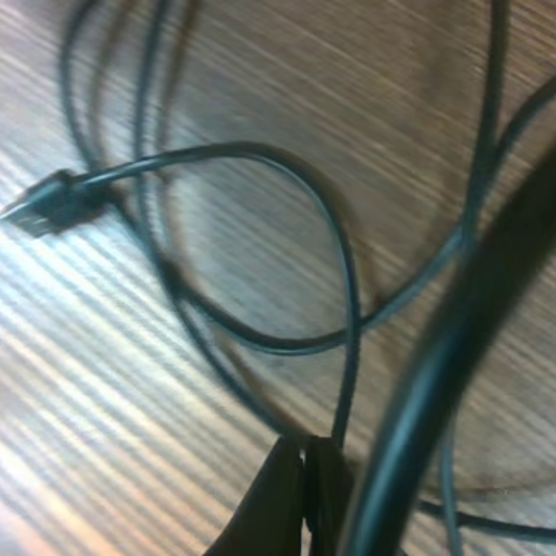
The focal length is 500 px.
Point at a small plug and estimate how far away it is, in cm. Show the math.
Position in the image: (57, 203)
Edge pixels: (39, 182), (62, 229)
Size in pixels = √((62 - 39)² + (229 - 182)²) = 52 px
Real size ≈ 1.5 cm
Depth = focal length × real size / size in pixels = 500 × 1.5 / 52 = 14.4 cm
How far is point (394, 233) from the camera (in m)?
0.123
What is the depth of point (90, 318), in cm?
15.7
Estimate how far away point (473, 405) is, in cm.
12.4
